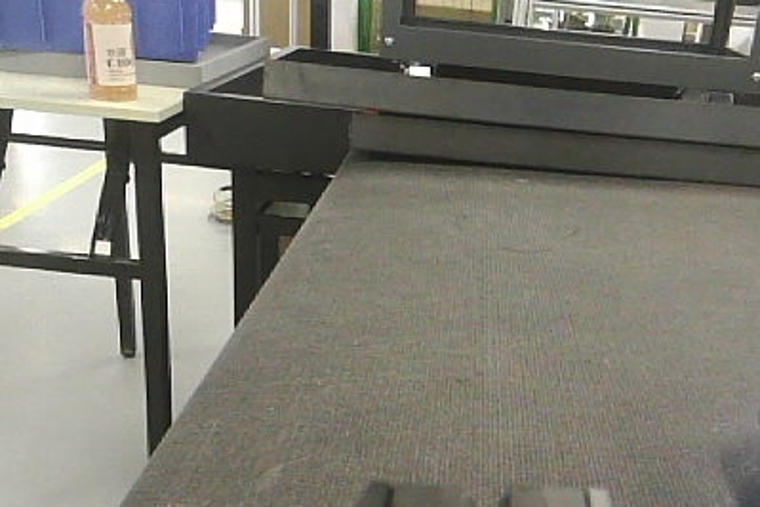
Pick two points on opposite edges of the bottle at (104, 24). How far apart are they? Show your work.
Real size ≈ 5.7 cm
Opposite edges: (85, 26), (132, 23)
Size in pixels = sqrt((132 - 85)^2 + (26 - 23)^2) = 47 px
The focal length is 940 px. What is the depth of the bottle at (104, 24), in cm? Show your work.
Distance = focal length * real size / size in pixels = 940 * 5.7 / 47 = 114.0 cm
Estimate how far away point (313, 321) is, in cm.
55.4
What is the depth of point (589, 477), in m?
0.409
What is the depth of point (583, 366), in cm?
52.2
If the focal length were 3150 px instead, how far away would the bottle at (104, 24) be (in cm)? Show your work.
Distance = focal length * real size / size in pixels = 3150 * 5.7 / 47 = 382.0 cm
